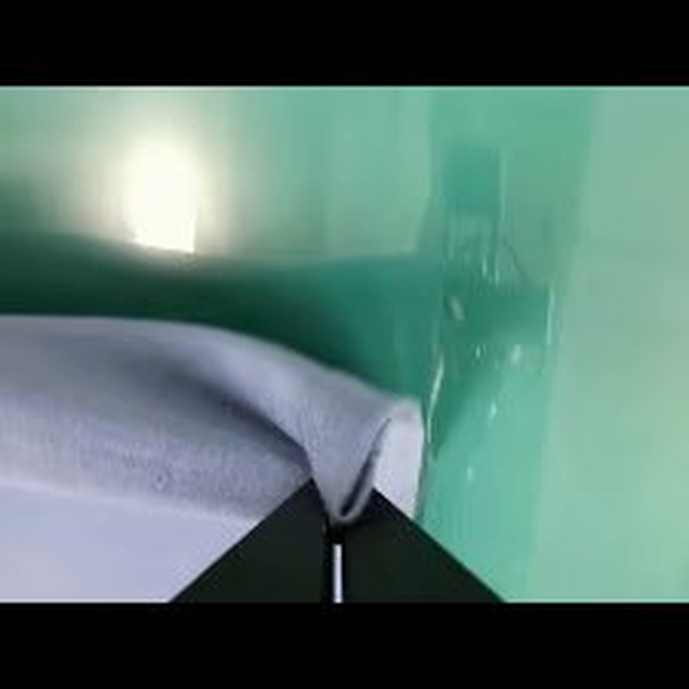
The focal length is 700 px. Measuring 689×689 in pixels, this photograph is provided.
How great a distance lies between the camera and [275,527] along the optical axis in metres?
0.132

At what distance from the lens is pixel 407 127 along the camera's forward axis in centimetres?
21.8

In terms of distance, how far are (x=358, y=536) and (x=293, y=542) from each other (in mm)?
14

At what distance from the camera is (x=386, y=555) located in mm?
122

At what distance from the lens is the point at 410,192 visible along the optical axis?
222mm

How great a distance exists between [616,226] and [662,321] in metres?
0.035

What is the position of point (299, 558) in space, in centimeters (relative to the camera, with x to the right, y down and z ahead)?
(0.0, 2.9, 11.8)

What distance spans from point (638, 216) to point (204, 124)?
0.138 metres

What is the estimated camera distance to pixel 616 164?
21.5 cm

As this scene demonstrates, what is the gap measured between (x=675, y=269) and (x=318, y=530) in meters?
0.159

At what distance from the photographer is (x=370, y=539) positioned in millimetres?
128

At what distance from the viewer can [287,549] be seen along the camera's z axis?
0.121 m

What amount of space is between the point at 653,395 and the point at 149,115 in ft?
0.622

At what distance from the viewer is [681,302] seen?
0.224m

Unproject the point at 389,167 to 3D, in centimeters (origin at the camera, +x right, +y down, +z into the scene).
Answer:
(2.8, -6.8, 22.1)

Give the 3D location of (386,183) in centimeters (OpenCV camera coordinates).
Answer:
(2.7, -6.3, 22.2)

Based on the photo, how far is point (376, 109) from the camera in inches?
8.54
